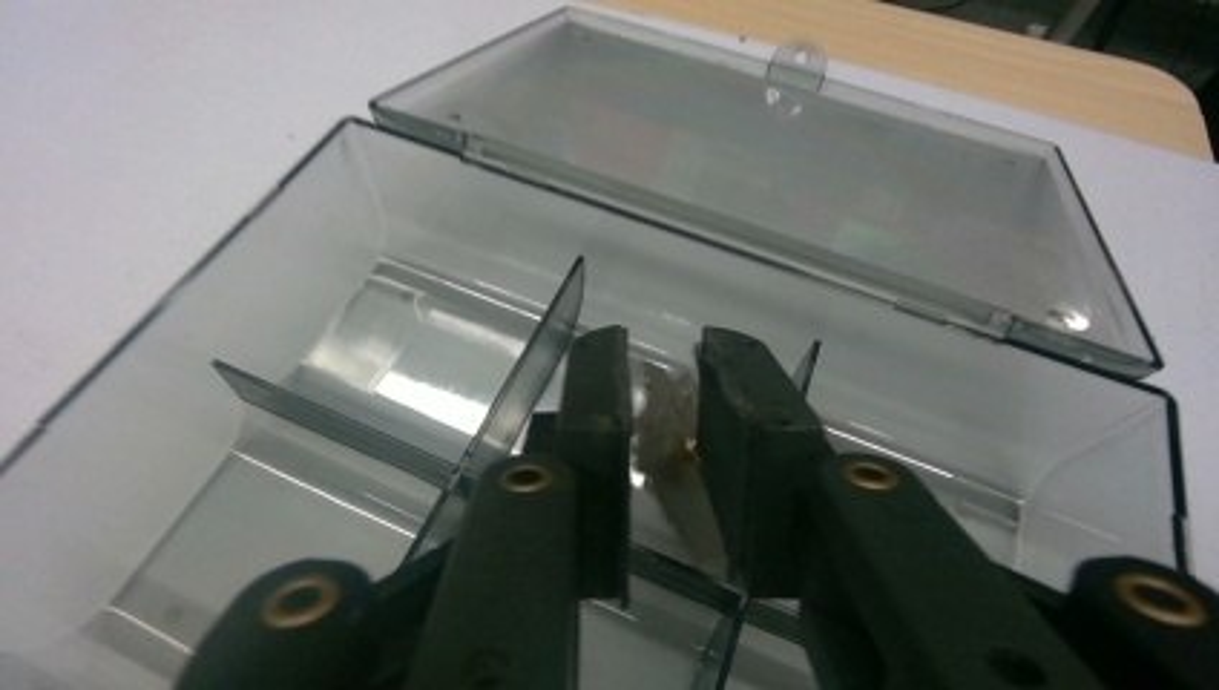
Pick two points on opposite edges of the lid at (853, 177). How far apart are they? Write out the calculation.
Actual size ≈ 19.3 cm
Edge pixels: (483, 47), (1113, 269)
Size in the image = √((1113 − 483)² + (269 − 47)²) = 668 px
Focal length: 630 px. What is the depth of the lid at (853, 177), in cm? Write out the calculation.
Depth = focal length × actual size ÷ size in the image = 630 × 19.3 ÷ 668 = 18.2 cm
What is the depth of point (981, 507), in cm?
15.0
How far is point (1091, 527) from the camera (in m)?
0.127
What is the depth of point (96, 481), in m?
0.117
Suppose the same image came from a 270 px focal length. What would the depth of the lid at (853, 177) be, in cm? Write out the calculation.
Depth = focal length × actual size ÷ size in the image = 270 × 19.3 ÷ 668 = 7.8 cm
